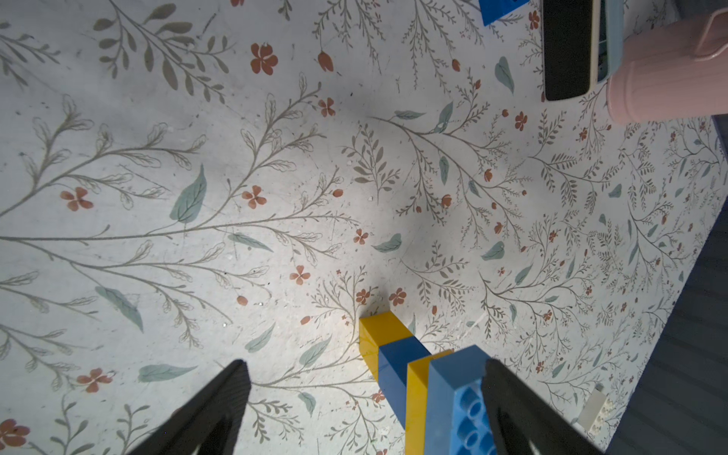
From the end effector fingertips to the joined plastic-brick spoon near column 397, row 367 it is 89 millimeters.
